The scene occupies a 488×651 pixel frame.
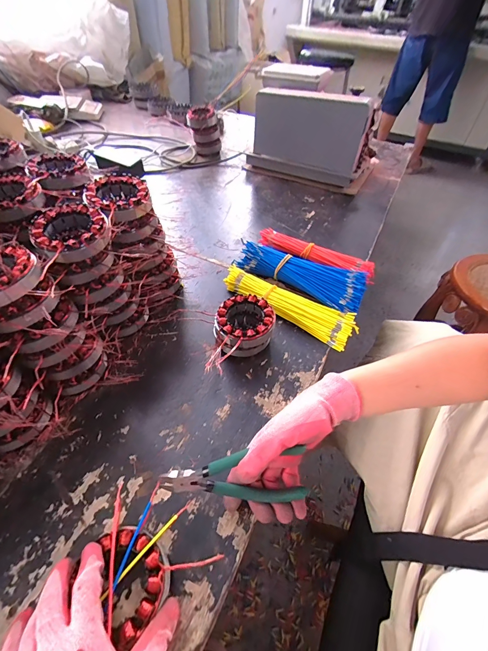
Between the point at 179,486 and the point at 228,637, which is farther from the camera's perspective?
the point at 228,637

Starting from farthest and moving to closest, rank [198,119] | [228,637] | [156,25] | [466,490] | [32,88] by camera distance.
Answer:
[156,25] → [32,88] → [198,119] → [228,637] → [466,490]

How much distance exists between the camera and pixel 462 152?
216.6cm

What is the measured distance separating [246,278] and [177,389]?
23.0 cm

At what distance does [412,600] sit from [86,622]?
0.35 m

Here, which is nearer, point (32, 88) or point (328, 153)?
point (328, 153)

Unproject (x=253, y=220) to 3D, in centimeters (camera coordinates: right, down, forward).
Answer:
(2.2, -25.3, 74.6)

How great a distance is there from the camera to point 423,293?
1.42m

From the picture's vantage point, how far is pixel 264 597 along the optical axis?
0.72 meters

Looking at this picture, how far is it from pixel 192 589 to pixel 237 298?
1.145ft

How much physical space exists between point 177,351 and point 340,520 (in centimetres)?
68.0

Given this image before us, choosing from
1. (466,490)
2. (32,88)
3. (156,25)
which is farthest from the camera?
(156,25)

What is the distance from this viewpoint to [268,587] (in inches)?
28.65

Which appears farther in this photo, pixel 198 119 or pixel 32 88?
pixel 32 88

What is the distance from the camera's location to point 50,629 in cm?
22.4

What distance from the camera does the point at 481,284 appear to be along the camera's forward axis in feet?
2.89

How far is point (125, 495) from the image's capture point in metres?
0.35

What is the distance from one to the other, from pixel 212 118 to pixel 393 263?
3.541 ft

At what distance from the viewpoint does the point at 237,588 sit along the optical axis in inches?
28.53

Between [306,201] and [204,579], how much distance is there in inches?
30.93

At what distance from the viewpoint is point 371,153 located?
824 mm

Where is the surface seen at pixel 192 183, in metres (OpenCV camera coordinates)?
(-0.142, -0.394, 0.865)

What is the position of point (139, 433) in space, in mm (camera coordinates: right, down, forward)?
(-135, 140, 403)
